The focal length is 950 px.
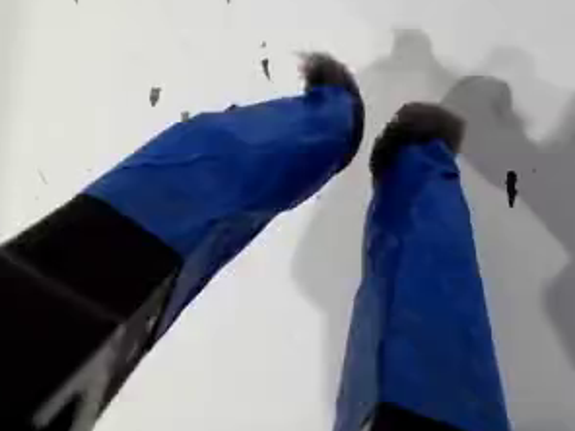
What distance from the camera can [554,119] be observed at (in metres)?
0.178

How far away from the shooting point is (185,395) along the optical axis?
24.9 centimetres

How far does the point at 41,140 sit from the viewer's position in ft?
0.838

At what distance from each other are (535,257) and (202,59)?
8.8 cm

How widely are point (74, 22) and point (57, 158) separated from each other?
3.6 centimetres

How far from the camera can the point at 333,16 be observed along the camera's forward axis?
0.199m

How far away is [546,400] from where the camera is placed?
0.193 meters

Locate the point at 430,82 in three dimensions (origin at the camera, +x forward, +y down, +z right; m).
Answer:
(0.191, -0.027, 0.029)

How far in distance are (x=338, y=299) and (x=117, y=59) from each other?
79 millimetres

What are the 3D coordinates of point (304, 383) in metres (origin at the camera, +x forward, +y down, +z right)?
(0.228, 0.040, 0.004)

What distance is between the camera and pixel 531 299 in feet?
0.623

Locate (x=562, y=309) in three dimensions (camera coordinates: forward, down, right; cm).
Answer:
(18.7, 1.9, 5.5)

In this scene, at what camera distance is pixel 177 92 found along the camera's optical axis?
8.94 inches

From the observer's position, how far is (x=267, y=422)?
23.7 centimetres

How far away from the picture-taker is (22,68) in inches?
9.94
